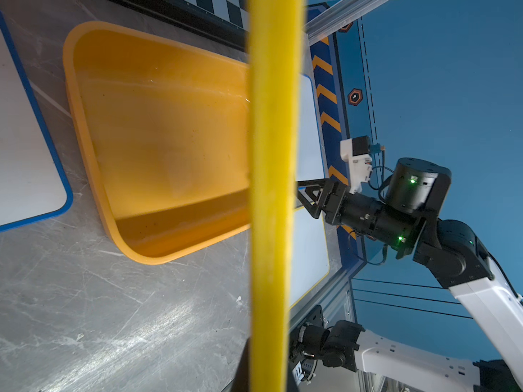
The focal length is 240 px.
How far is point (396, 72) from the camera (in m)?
0.64
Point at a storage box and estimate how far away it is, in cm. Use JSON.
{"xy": [159, 130], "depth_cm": 34.6}
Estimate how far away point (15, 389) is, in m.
0.23
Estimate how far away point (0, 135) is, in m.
0.23
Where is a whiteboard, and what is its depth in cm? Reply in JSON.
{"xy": [310, 147], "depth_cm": 69.0}
